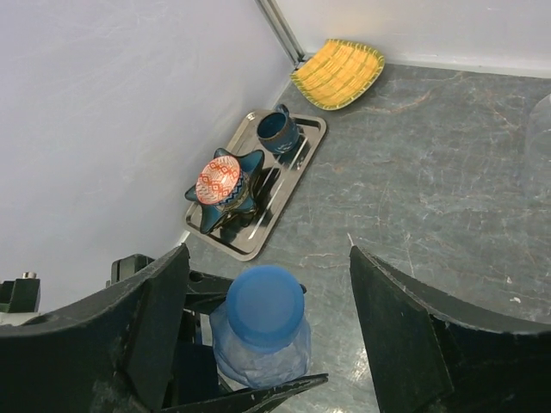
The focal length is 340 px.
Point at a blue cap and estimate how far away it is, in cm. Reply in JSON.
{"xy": [264, 300], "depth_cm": 14.4}
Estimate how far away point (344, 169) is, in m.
0.650
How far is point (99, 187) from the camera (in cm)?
67.9
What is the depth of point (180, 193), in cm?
81.9
